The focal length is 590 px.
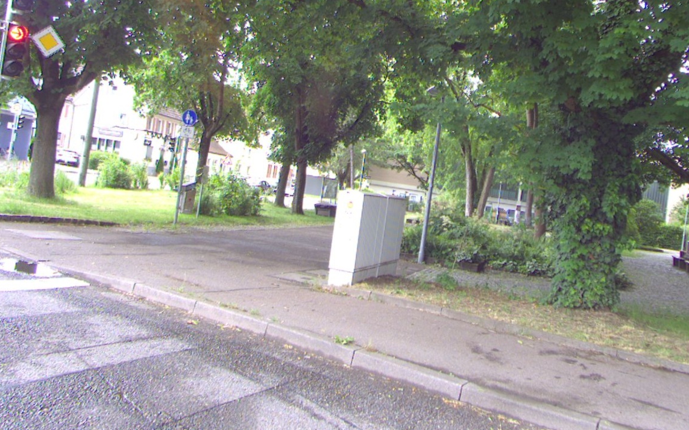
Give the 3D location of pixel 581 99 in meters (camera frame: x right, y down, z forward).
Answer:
(2.72, -1.27, 6.59)

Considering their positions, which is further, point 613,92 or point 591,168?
point 591,168

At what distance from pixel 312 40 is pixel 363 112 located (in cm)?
1473

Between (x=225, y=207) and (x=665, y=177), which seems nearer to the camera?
(x=225, y=207)

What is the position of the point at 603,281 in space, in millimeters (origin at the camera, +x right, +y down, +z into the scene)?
(3646, 902, 8186)

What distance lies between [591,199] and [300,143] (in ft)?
64.9

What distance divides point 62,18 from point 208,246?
676cm

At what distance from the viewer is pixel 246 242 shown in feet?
46.3

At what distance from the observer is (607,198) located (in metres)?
7.67

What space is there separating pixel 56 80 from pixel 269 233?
6724 millimetres

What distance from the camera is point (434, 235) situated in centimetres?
1505

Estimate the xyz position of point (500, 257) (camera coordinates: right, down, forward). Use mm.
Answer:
(4123, 1072, 15527)

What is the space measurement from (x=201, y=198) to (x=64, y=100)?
5.19 m

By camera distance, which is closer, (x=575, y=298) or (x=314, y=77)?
(x=575, y=298)

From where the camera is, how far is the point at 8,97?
1424 cm

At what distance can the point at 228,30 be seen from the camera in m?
13.2

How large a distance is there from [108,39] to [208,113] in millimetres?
18130

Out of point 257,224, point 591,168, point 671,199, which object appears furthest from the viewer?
point 671,199

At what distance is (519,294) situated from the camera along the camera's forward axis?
33.4ft

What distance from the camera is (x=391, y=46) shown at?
10002 mm

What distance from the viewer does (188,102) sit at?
3087 cm

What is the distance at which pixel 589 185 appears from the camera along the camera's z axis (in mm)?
8322

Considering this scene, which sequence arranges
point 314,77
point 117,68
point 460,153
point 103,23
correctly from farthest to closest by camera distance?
point 460,153
point 314,77
point 117,68
point 103,23
